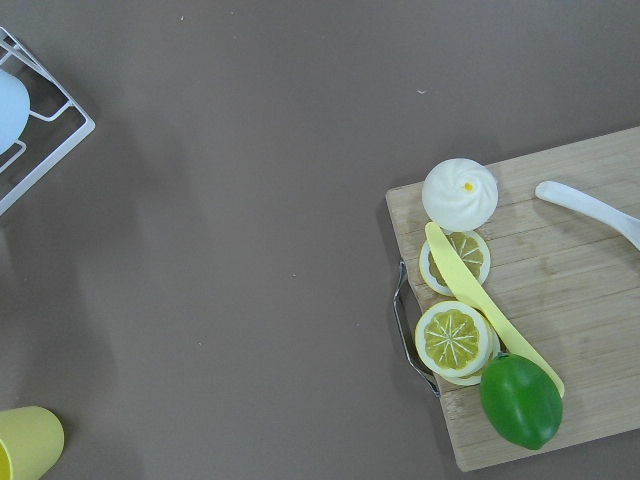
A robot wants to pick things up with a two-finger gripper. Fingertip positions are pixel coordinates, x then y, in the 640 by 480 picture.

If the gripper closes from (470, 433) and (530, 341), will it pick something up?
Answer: Yes

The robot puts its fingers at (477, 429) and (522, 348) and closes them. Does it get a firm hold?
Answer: Yes

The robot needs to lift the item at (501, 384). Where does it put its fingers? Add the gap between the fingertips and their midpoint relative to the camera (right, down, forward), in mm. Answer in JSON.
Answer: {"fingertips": [[484, 442], [539, 351]], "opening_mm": 81, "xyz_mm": [148, 119, 358]}

